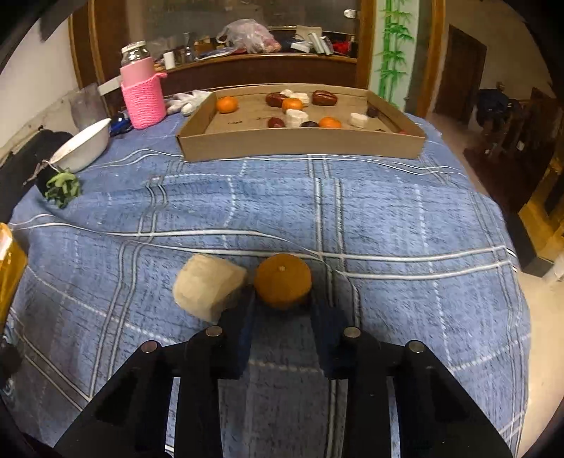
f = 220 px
Which is closest to the camera between the spot at pixel [221, 264] and the spot at pixel [191, 183]?
The spot at pixel [221, 264].

How far does the camera sit from the spot at pixel [215, 236], in millimeters? Roughly is fine.
About 153 mm.

Estimate the distance that separates the spot at pixel [191, 183] and the spot at pixel [399, 214]. Give it in millimeters. Roughly is fine.
About 177 mm.

How far is the spot at pixel [399, 214] from where the picture was taken, in millimeters? Roughly is fine.
About 151 mm.

Does the spot at pixel [288, 273] lie beyond 200 mm of the camera? Reply YES or NO.
NO.

Depth to the spot at pixel [130, 277], please. Give it in millimeters. Roughly is fine.
About 133 mm.

Distance of the spot at pixel [157, 307] from the lens, in millimeters? Roughly is fine.
About 121 mm.

Now find how far the spot at pixel [221, 264] is from the spot at pixel [157, 307]. Give it in millimeters. Roughly is fine.
About 60 mm.

